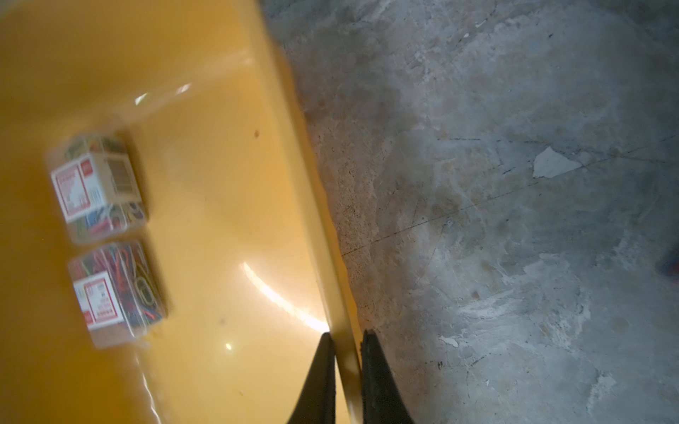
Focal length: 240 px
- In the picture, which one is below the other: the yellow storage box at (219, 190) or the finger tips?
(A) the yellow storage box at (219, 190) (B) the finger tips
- B
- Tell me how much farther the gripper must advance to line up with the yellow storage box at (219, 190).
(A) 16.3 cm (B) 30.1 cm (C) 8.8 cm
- C
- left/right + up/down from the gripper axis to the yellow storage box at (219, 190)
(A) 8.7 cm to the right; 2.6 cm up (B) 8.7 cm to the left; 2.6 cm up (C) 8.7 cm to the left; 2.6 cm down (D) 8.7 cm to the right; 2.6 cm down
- B
